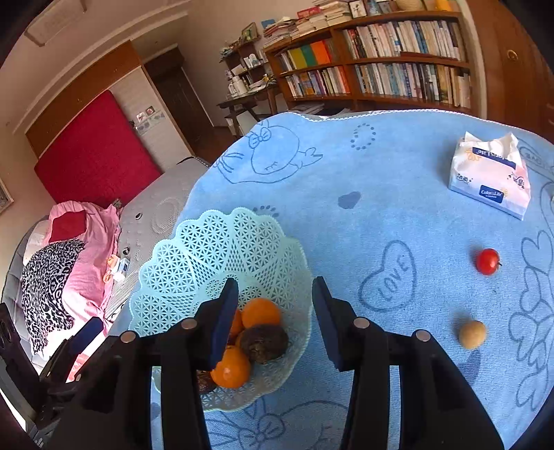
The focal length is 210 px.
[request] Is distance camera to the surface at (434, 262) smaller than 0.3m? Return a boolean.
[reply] true
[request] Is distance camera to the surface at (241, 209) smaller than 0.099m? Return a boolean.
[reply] false
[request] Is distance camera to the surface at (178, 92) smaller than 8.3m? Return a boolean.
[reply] true
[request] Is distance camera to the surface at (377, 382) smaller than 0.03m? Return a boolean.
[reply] false
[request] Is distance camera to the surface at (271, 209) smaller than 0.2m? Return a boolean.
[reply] false
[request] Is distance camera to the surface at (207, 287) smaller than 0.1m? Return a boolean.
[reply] false
